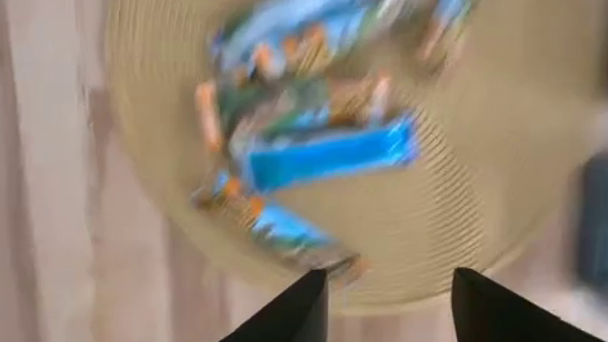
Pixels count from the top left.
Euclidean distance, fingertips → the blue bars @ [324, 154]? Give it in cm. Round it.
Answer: 20 cm
